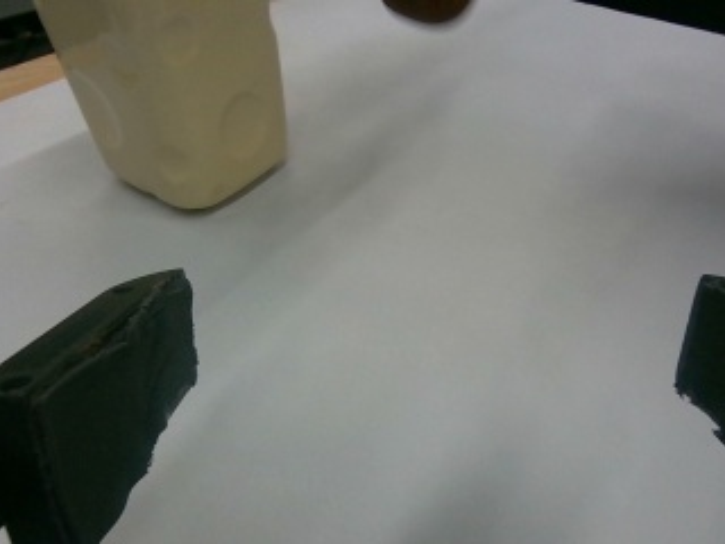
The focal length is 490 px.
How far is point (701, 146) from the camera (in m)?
0.334
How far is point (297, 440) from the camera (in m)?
0.179
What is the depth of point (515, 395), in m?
0.196
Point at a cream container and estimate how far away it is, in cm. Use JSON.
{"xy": [182, 103], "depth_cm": 21.3}
